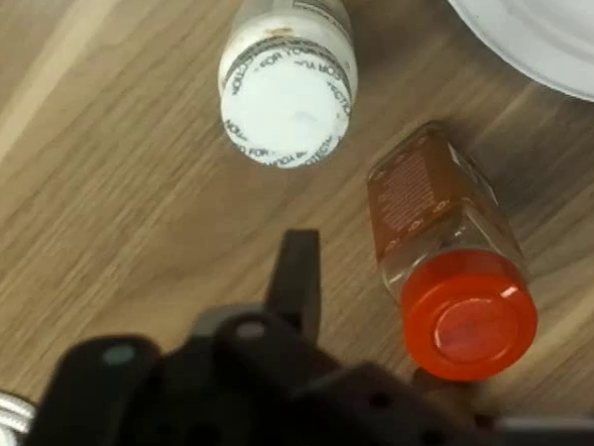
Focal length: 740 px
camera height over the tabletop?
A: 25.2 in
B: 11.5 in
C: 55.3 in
B
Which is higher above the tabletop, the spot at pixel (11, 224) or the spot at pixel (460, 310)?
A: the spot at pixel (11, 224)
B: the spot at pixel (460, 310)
B
